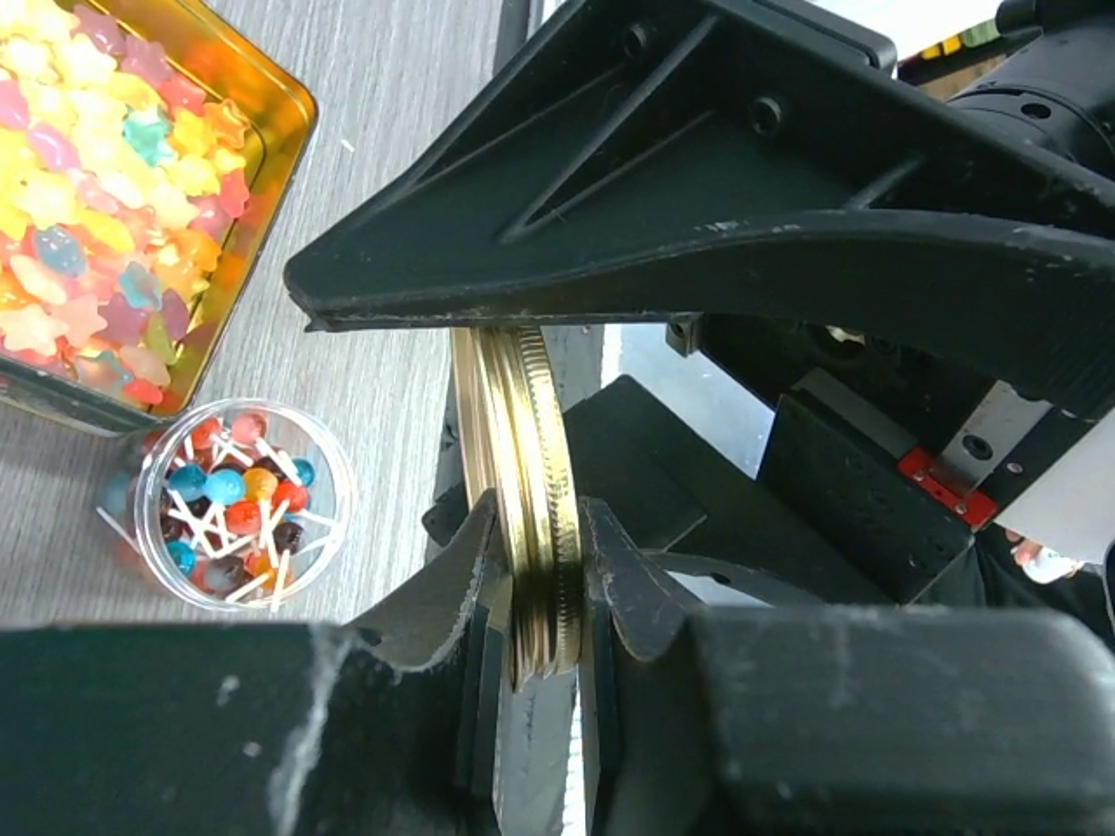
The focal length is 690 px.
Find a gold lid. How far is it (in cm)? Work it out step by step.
Pixel: (509, 410)
Edge pixels: (495, 330), (550, 674)
Size in the image = sqrt((550 - 495)**2 + (674 - 330)**2) = 348 px
Physical size ~ 5.7 cm
Depth = focal length * physical size / size in the image = 690 * 5.7 / 348 = 11.3 cm
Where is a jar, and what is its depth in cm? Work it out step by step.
Pixel: (227, 504)
Edge pixels: (126, 448), (335, 552)
Size in the image = sqrt((335 - 126)**2 + (552 - 448)**2) = 233 px
Physical size ~ 9.7 cm
Depth = focal length * physical size / size in the image = 690 * 9.7 / 233 = 28.7 cm
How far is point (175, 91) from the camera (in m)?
0.30
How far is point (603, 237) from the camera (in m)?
0.10
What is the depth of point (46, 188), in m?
0.26
